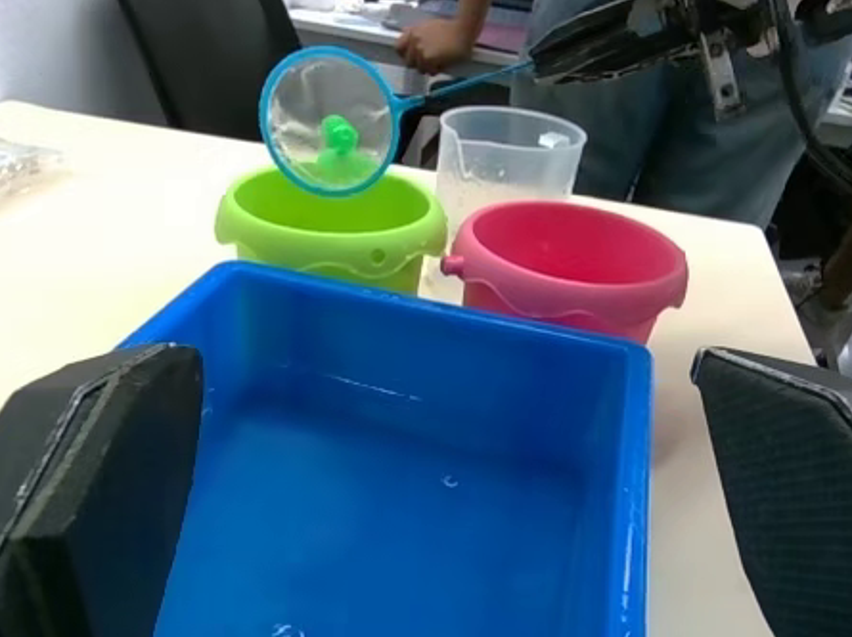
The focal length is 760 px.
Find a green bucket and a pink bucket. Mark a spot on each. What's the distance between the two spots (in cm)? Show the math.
Green bucket: at (374, 236), depth ~ 34.5 cm
Pink bucket: at (582, 266), depth ~ 40.6 cm
Offset in the image plane ~ 11.0 cm
Depth offset = 40.6 - 34.5 = 6.1 cm
Straight-line distance = sqrt(offset in the image plane**2 + depth offset**2) = sqrt(11.0**2 + 6.1**2) = 12.6 cm
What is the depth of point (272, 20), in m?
1.271
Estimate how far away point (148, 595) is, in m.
0.076
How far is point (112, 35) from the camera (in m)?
0.917
